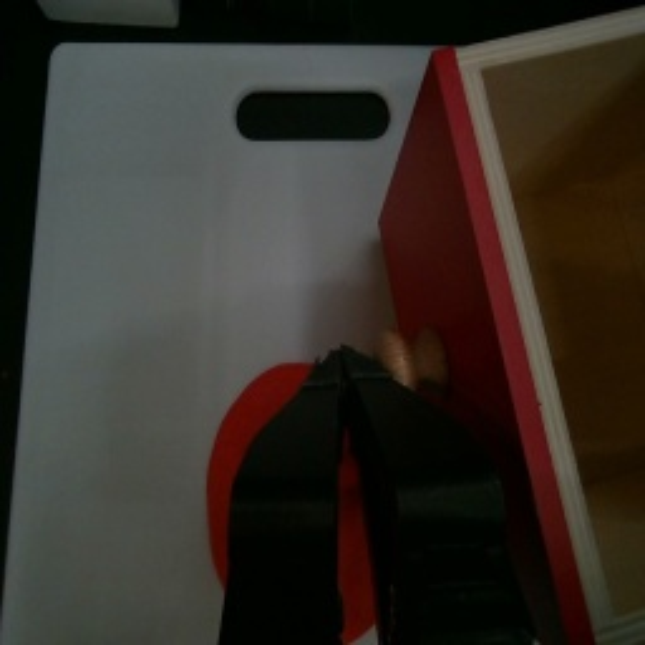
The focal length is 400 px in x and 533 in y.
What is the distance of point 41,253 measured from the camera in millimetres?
209

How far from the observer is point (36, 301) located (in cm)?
20.4

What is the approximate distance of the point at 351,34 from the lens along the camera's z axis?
0.236m

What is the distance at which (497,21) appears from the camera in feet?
0.790

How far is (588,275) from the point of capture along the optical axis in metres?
0.208

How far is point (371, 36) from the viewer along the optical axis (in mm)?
237

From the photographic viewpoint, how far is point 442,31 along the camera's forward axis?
239mm

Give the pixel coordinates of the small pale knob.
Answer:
[406, 361]

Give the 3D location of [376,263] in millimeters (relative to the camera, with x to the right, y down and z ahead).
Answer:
(31, -24, 214)

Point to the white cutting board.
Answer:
(177, 303)

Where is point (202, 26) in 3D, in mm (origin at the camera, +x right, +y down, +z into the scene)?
(-70, -133, 235)

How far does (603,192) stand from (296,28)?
0.619ft

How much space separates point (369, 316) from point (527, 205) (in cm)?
9.9

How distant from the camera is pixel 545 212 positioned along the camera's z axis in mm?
213
